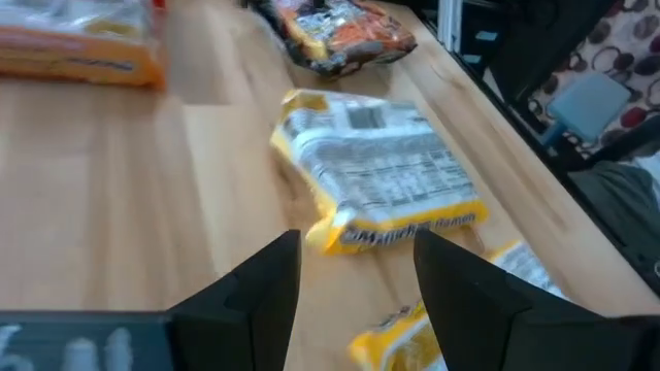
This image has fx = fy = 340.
Prompt: From the gripper, is the yellow noodle packet seen at (367, 153) toward the right or left edge of the image?
Response: right

Prompt: Which 3D move takes the yellow noodle packet seen at (367, 153) to the dark Maruchan noodle packet seen at (340, 35), stated as camera left/right, up/down and forward/back distances? Report lengths in cm. No need to be exact.
Response: 1 cm left, 11 cm up and 7 cm forward

